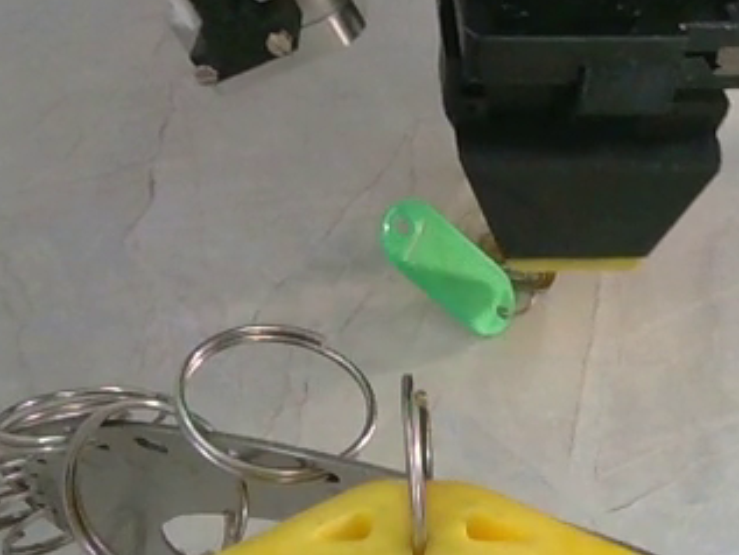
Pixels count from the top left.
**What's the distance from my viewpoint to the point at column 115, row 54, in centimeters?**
The camera is 32.5cm from the point at column 115, row 54.

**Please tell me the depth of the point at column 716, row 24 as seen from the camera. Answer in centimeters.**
Estimated at 16.8cm.

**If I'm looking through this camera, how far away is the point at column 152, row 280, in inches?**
Roughly 10.8in.

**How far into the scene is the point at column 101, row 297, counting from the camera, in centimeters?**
Somewhere near 27.1cm.

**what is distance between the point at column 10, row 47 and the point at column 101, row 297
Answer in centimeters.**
Around 11.6cm.

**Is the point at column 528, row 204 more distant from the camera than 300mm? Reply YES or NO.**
NO

